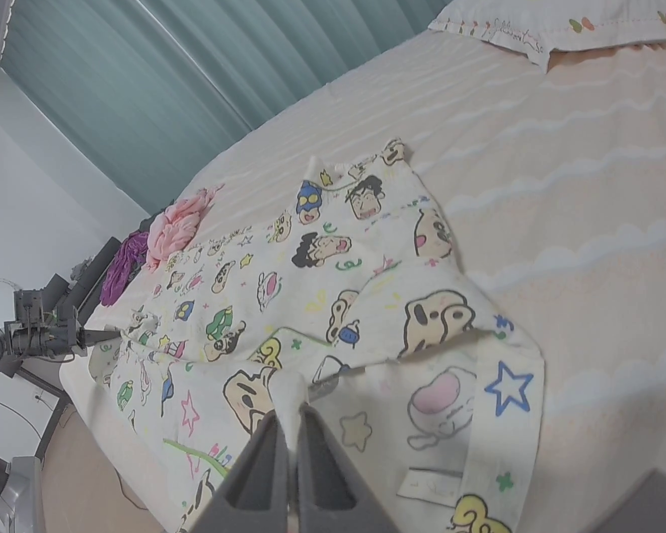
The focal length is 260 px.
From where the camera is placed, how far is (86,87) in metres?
1.215

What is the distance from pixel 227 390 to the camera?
149 mm

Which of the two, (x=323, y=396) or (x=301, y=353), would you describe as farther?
(x=301, y=353)

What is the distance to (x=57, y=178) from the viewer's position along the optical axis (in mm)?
1533

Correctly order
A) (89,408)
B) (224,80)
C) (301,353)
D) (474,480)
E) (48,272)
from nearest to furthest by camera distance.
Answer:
(474,480) → (301,353) → (89,408) → (224,80) → (48,272)

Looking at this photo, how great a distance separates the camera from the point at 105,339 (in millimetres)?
358

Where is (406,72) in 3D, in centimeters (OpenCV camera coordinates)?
(19.2, -46.0, 54.2)

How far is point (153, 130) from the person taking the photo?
61.68 inches

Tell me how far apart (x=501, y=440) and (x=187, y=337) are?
1.044ft

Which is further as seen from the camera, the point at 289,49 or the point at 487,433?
the point at 289,49

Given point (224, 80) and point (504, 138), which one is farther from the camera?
point (224, 80)

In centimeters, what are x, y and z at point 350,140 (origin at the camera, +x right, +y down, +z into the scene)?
(3.4, -21.1, 42.0)

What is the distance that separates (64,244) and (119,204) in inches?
26.88

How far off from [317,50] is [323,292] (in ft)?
5.041

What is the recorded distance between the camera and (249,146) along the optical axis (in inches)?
38.26

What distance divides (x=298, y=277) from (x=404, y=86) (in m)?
0.477

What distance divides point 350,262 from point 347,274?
0.043 feet

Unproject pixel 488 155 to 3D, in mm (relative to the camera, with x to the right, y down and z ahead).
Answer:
(149, -103, 224)

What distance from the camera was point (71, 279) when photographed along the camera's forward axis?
167.4 centimetres

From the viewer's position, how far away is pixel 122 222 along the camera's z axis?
2080 mm

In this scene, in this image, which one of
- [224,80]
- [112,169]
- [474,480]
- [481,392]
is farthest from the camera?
[112,169]

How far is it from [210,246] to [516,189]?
0.423 m

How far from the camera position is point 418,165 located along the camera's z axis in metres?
0.270
